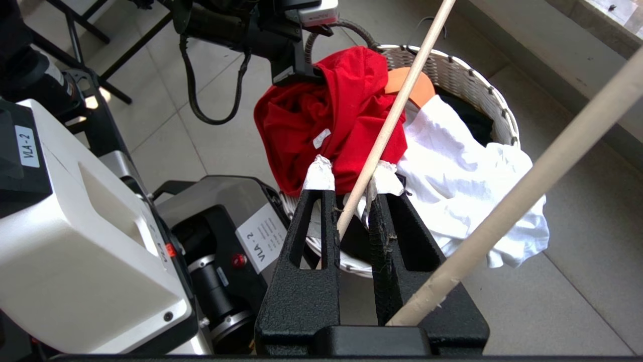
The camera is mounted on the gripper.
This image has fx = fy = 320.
Prompt: Along the viewing direction, how far away is point (611, 183)? Roughly is fine. Write numbers in words.
Response: Six hundred sixty-six millimetres.

Prompt: Along the viewing direction, how far away is point (297, 59)? Roughly is fine. Write numbers in words.
Response: Three hundred ninety-nine millimetres.

Prompt: Along the viewing direction, how far away is point (338, 83)? Roughly is fine. Write numbers in words.
Response: Four hundred forty millimetres.

Prompt: Along the viewing direction, how far away is point (231, 93)? Roughly is fine. Write numbers in words.
Response: One thousand one hundred forty-five millimetres.

Prompt: Along the viewing direction, how far away is point (545, 47)? Roughly is fine. Write numbers in words.
Response: Six hundred forty-three millimetres.

